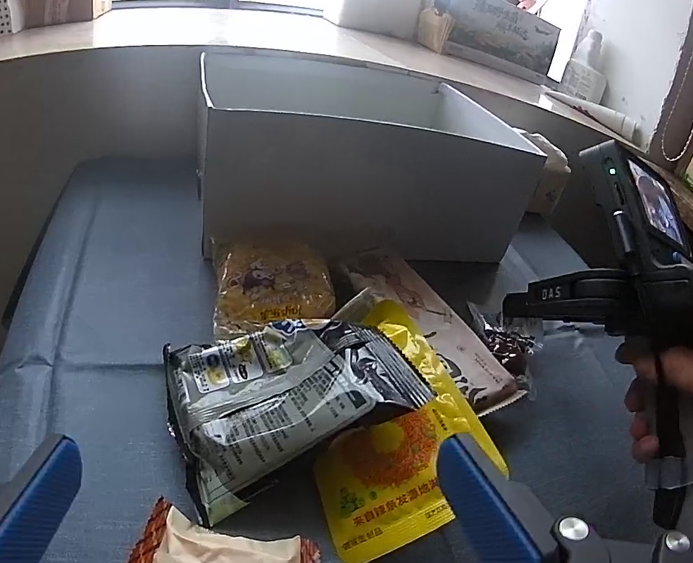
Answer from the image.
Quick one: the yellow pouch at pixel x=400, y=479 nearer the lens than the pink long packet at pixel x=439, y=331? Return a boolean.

True

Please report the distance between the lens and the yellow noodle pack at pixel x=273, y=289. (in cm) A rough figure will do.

Approx. 28 centimeters

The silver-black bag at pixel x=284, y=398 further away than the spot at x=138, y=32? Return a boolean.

False

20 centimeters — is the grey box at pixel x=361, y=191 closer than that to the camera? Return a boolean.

False

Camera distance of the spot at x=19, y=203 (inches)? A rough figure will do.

Approx. 16 inches

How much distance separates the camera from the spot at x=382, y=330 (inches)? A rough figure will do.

Approx. 10 inches

